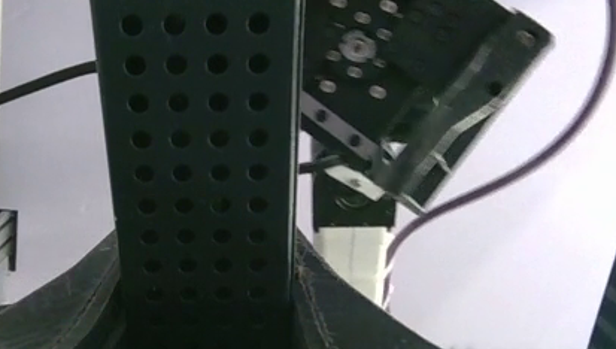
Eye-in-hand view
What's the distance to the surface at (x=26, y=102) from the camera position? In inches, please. 32.8 in
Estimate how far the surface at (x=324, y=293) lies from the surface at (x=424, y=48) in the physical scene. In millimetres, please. 231 mm
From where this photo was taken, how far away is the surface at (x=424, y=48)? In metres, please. 0.308 m
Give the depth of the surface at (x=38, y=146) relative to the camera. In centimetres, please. 85.5 cm
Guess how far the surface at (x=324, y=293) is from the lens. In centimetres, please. 9.6 cm
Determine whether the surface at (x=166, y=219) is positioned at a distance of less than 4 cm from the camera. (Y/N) N
